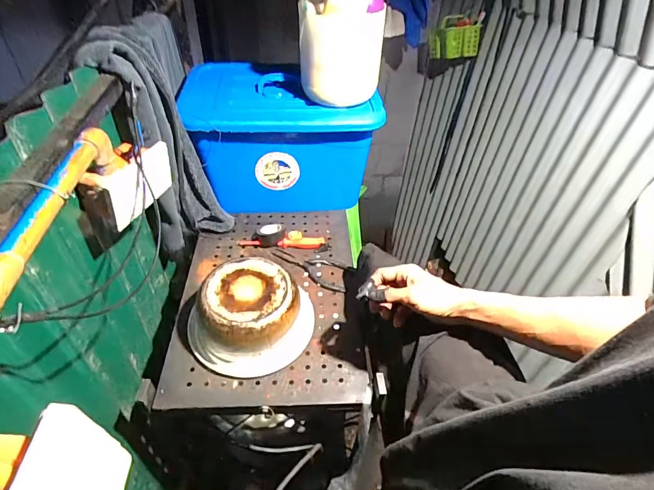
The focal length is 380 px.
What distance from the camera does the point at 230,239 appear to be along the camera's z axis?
76.6 centimetres

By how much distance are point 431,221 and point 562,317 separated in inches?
66.41

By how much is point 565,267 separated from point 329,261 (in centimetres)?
76.4

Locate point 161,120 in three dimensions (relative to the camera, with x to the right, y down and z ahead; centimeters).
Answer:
(-26.6, -20.0, 61.3)

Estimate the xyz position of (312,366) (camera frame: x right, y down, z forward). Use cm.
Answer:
(-2.3, 18.9, 59.0)

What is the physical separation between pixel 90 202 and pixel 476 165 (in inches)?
57.89

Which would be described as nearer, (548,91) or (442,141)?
(548,91)

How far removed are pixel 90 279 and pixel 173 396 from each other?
19.9 cm

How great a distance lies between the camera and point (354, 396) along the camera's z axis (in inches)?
21.92

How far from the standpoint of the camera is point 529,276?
1.254 metres

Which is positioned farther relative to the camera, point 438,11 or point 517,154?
point 438,11

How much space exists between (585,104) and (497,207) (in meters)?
0.468

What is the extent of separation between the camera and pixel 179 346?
23.92 inches

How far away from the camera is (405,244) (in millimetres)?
2247

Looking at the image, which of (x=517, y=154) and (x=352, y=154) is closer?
(x=352, y=154)

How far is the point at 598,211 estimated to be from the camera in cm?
97.5

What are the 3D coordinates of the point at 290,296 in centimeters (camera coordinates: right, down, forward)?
(-5.5, 7.7, 57.5)

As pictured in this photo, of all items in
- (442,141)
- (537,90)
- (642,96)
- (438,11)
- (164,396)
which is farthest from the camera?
(442,141)

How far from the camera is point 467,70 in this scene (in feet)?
5.014

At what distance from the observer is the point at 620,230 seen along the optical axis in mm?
933

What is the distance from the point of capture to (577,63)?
3.343ft

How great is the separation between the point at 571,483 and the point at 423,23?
1744mm

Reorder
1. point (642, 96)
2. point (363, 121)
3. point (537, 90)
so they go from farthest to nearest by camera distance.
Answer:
point (537, 90) → point (642, 96) → point (363, 121)
